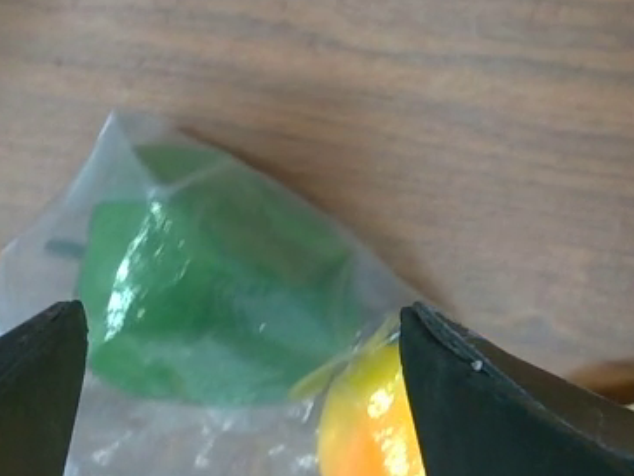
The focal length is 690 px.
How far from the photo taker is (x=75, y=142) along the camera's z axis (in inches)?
9.83

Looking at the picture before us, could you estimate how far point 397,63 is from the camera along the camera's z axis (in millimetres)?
243

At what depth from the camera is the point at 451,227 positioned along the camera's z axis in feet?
0.84

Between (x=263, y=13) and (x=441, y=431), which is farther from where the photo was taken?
(x=263, y=13)

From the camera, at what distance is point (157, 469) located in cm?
26.9

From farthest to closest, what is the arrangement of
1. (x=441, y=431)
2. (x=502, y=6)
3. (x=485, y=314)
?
(x=485, y=314) > (x=502, y=6) > (x=441, y=431)

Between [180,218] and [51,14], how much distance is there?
4.47 inches

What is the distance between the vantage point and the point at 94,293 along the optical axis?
7.33 inches

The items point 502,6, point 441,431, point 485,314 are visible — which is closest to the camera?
point 441,431

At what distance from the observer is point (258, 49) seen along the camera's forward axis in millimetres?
242

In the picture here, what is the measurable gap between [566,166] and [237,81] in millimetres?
121

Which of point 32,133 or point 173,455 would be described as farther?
point 173,455

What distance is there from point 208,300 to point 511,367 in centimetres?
10.2

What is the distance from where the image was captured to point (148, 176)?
0.18 m

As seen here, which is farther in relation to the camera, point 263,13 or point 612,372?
point 612,372

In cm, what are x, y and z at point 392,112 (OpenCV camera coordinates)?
(2.6, -4.5, 24.7)

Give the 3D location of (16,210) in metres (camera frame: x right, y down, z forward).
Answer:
(-0.117, -0.011, 0.256)

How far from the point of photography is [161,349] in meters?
0.19

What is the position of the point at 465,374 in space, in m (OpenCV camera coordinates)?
(0.023, 0.021, 0.110)

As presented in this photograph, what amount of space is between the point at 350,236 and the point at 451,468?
5.62 inches

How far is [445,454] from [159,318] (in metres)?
0.10

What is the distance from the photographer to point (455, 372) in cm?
11.5

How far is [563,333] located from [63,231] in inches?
7.62
